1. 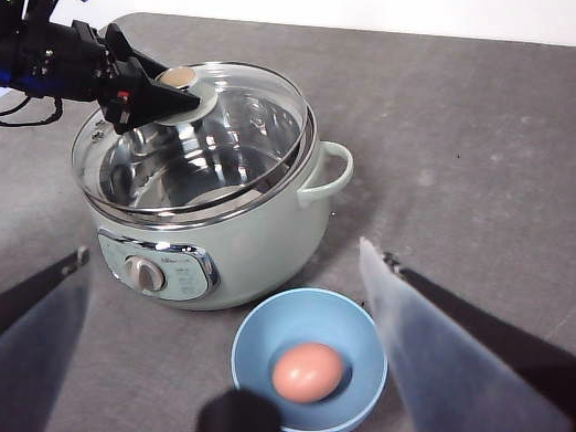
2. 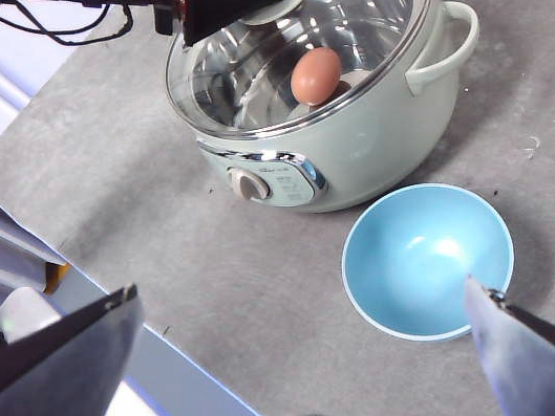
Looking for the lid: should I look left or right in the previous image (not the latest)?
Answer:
left
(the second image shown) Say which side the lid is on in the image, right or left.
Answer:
right
